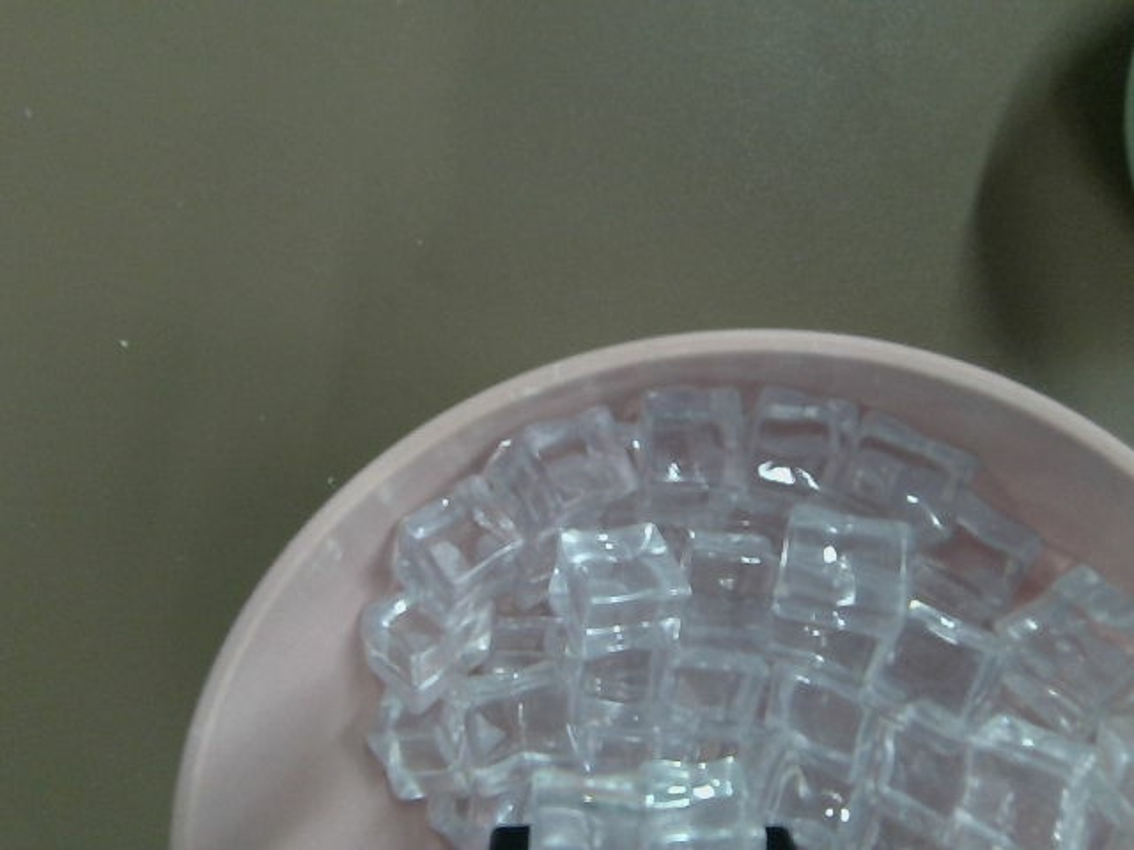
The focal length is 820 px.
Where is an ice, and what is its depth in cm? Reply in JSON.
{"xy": [415, 654], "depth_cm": 18.5}
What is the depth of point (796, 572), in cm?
17.3
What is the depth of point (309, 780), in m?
0.18
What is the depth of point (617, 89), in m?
0.22
